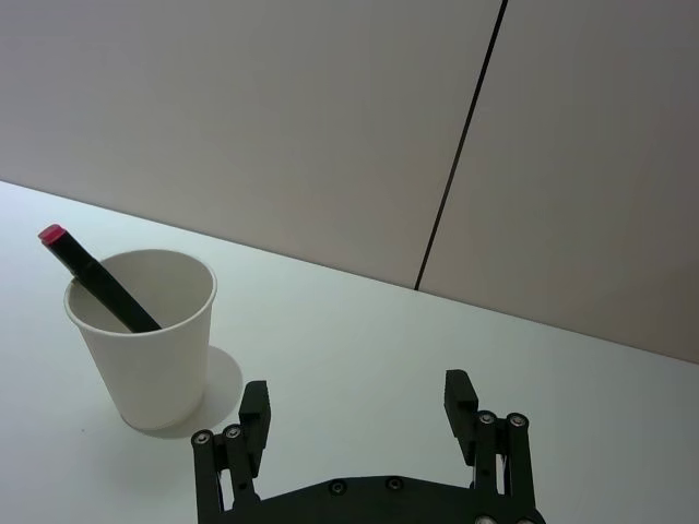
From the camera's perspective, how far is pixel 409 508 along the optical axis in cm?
10.5

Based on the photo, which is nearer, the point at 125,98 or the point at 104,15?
the point at 104,15

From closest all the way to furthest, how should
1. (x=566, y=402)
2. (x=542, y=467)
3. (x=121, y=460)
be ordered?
(x=121, y=460), (x=542, y=467), (x=566, y=402)

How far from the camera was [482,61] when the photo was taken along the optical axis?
0.358 m

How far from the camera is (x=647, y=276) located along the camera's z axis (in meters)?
0.424

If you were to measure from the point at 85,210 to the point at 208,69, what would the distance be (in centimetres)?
25.5

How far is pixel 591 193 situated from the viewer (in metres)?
0.394

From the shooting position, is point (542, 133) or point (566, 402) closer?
point (542, 133)

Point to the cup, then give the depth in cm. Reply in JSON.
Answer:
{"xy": [147, 361], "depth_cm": 26.0}

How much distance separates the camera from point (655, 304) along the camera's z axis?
0.438m

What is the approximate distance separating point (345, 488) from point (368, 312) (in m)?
0.354

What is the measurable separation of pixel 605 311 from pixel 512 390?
0.148 m

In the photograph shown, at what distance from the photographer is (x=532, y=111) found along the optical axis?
36.9 centimetres

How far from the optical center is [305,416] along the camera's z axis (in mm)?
353

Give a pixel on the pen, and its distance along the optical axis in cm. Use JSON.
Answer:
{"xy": [99, 278], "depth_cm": 27.3}

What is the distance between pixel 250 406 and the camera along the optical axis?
161 millimetres

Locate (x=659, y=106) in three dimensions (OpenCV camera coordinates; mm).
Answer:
(250, -125, 341)

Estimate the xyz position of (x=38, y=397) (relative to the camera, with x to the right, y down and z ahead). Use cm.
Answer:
(-23.8, 10.5, 32.9)

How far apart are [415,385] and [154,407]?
0.220 m
